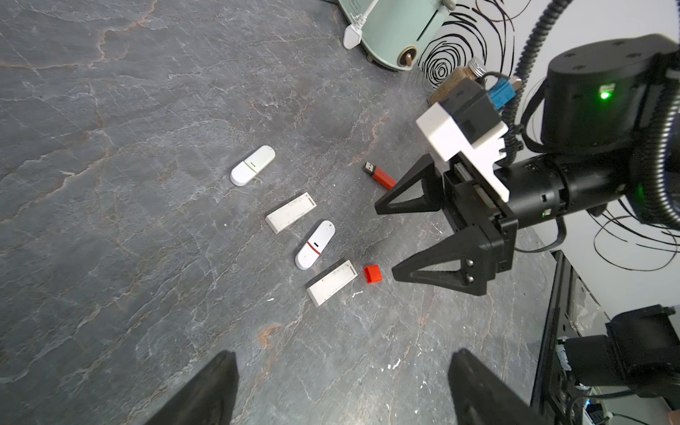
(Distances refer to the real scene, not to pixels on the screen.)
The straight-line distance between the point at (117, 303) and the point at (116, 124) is 5.4 inches.
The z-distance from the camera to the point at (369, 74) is 19.9 inches.
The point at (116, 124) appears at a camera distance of 8.6 inches.
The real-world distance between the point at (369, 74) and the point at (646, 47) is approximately 15.4 inches.
